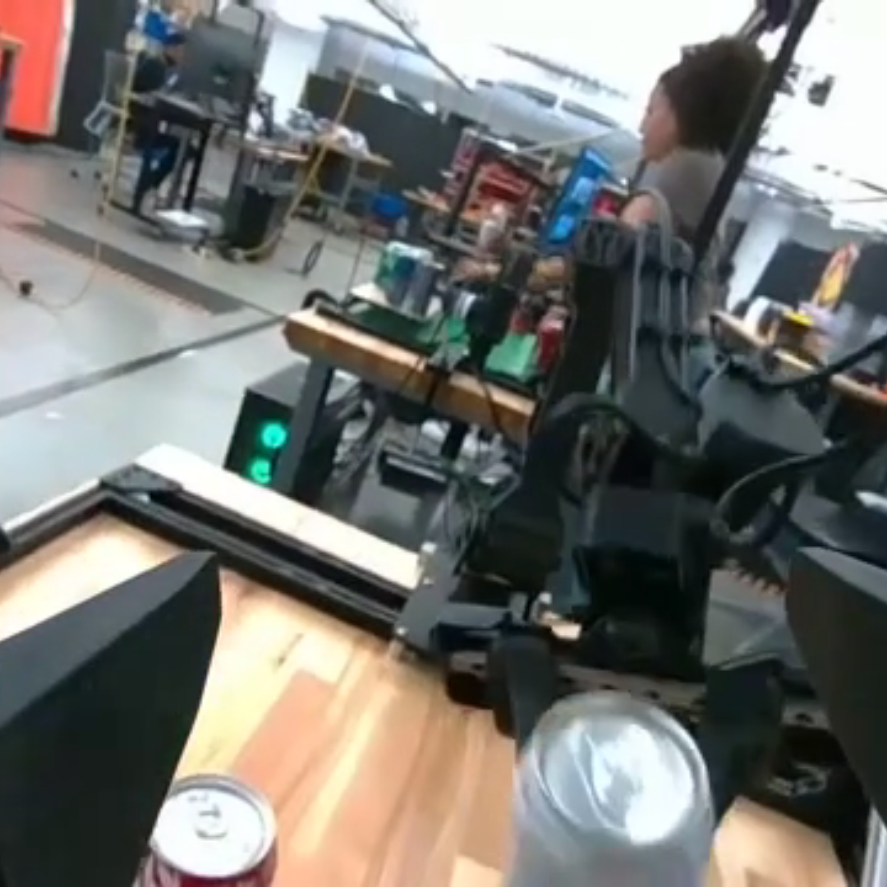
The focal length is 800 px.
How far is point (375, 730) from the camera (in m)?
0.622
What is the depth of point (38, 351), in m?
3.316
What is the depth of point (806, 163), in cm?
465.6
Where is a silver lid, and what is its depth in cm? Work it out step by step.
Pixel: (617, 765)
Opposite edges: (539, 783), (701, 756)
Size in the image = √((701 - 539)² + (783 - 756)²) = 164 px
Actual size ≈ 5.3 cm
Depth = focal length × actual size / size in the image = 800 × 5.3 / 164 = 25.9 cm
